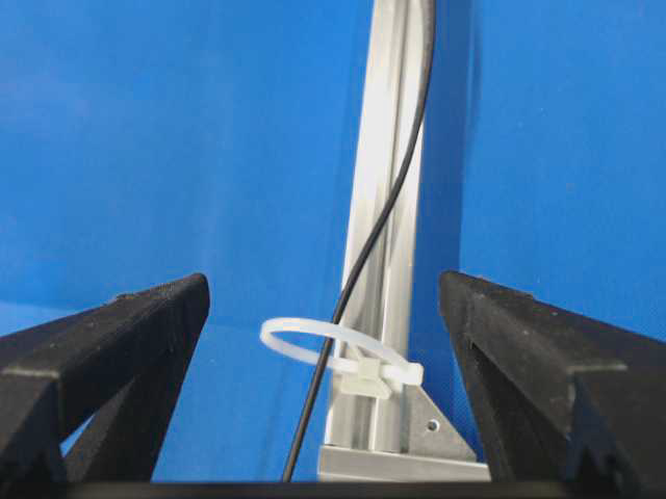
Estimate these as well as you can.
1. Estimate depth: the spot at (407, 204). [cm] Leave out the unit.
29.5
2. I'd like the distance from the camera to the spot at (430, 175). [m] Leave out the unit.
0.329
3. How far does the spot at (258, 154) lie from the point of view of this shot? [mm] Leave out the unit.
337
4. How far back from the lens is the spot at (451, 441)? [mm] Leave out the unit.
259
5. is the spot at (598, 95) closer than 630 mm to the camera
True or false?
True.
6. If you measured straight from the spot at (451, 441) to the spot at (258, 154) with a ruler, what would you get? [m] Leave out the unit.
0.167
